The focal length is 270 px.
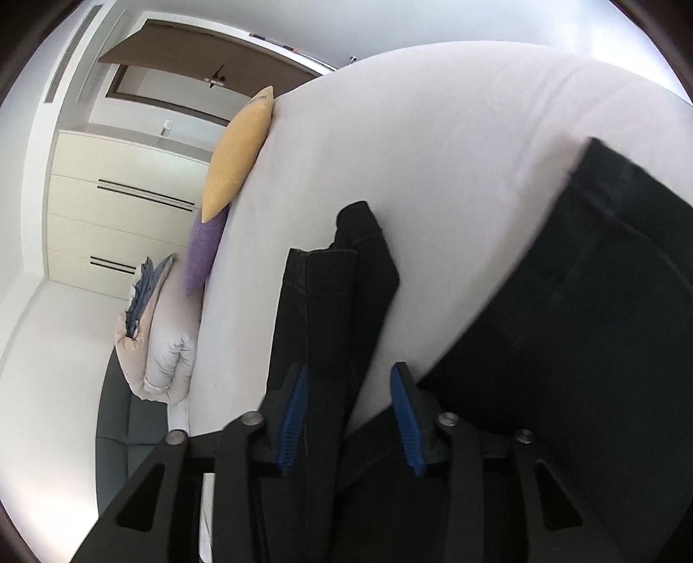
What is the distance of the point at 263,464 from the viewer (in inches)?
2.36

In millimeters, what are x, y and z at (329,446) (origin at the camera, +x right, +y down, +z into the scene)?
(-10, 78, 127)

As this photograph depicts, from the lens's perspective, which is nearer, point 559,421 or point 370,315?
point 559,421

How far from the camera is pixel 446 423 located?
7.1 cm

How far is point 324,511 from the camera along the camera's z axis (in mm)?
123

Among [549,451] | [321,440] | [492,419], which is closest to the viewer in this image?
[549,451]

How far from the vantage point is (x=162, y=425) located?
4.307 feet

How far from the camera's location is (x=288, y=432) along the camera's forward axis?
7.4cm

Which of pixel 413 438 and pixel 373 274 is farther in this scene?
pixel 373 274

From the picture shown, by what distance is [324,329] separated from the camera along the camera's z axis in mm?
136

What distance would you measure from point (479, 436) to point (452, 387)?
34 millimetres

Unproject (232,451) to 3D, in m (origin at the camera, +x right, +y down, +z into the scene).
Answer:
(-0.031, 0.040, 0.057)

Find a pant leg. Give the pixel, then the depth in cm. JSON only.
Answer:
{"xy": [320, 312], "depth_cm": 13.6}

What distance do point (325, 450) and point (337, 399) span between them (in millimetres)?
30

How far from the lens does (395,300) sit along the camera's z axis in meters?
0.138

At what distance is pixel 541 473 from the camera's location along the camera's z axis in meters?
0.048

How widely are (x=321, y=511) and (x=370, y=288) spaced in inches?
5.38
